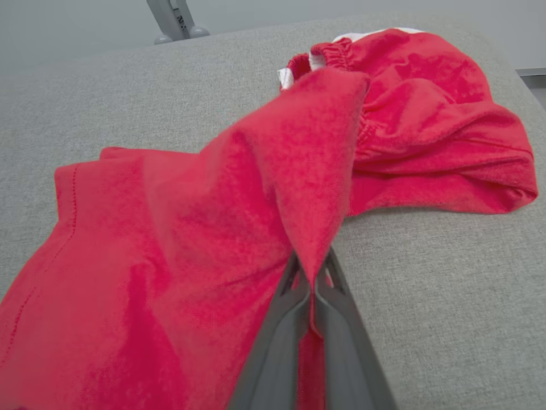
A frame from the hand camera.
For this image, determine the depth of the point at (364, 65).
~0.192 meters.

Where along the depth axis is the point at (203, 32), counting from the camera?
~0.573 meters.

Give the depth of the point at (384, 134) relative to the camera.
~0.149 meters.

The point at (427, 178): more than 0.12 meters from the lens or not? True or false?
True.

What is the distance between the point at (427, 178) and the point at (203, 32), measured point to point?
~0.573 meters.

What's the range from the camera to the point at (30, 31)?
~0.546 meters.

